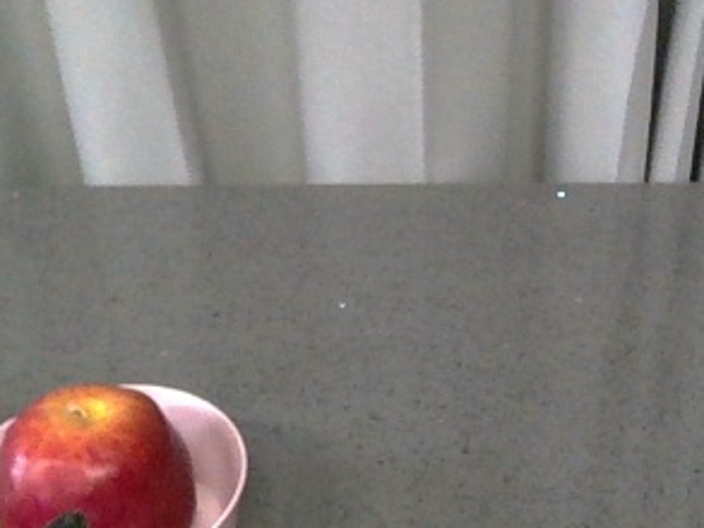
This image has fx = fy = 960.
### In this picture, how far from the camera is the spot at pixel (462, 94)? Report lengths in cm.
approx. 69.3 cm

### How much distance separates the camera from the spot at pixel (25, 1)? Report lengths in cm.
approx. 71.6 cm

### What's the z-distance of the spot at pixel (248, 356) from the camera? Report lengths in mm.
approx. 544 mm

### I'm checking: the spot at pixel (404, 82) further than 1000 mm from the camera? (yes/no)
no

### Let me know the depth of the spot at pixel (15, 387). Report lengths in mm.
approx. 529 mm

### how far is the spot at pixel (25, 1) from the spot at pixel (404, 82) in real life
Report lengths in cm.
approx. 28.2 cm

